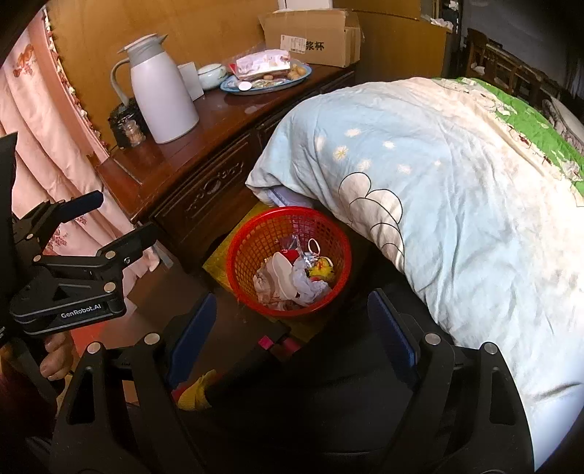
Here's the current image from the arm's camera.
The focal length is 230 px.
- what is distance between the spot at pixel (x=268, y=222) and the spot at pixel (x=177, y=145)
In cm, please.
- 31.7 centimeters
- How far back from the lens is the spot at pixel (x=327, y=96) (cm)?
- 31.0 centimeters
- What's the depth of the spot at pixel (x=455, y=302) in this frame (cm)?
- 14.3 centimeters
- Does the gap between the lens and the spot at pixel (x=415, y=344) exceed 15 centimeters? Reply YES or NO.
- NO
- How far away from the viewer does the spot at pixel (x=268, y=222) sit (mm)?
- 434 millimeters
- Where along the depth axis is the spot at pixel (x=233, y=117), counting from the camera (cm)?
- 51.7 centimeters
